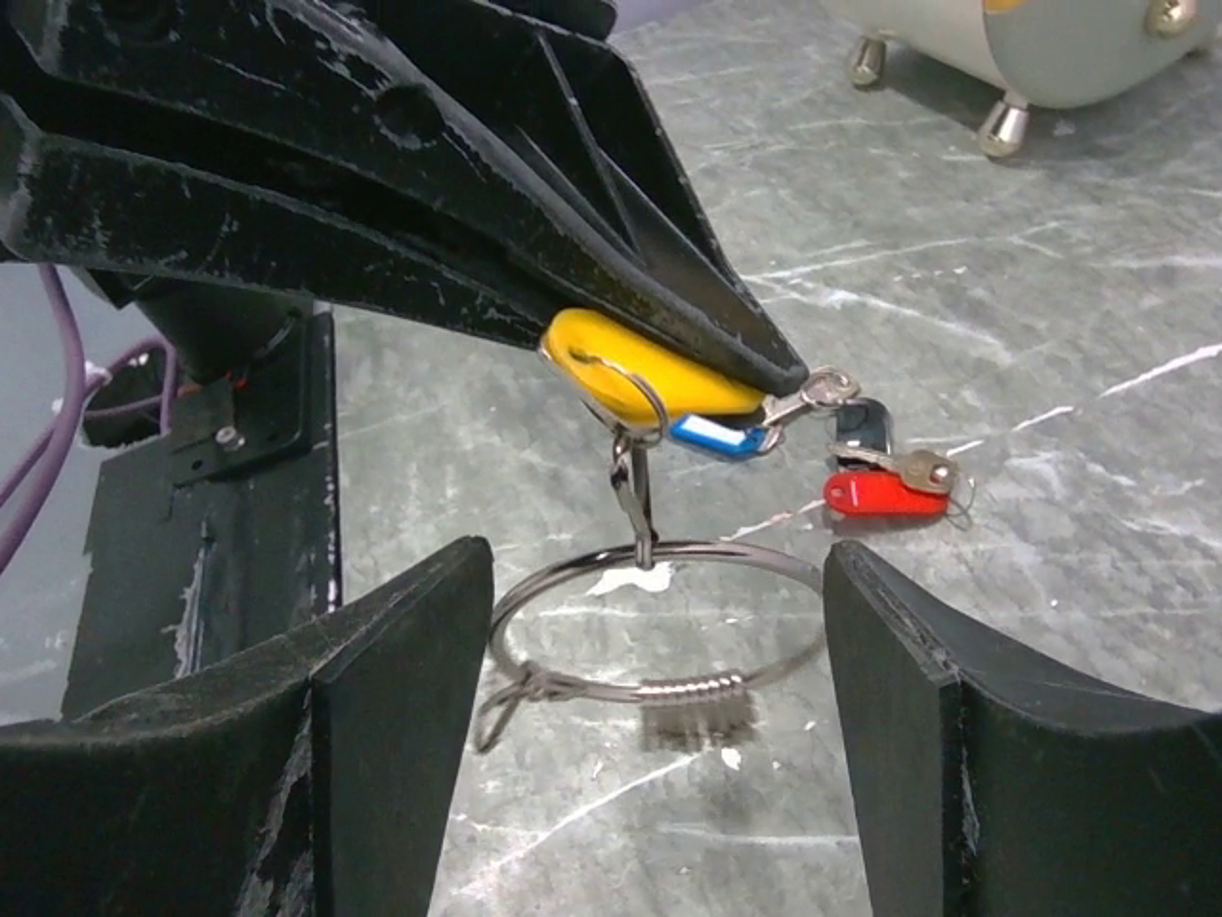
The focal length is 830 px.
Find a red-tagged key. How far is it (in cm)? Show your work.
Location: (858, 491)
Endpoints: (823, 491), (947, 495)
Size in the image = √((947 − 823)² + (495 − 491)²) = 124 px
Physical size ≈ 4.8 cm
Distance = focal length × physical size / size in the image = 830 × 4.8 / 124 = 32.1 cm
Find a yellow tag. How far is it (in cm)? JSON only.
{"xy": [589, 342], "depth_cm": 13.2}
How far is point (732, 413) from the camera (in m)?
0.147
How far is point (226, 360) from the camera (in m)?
0.446
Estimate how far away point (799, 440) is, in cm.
36.0
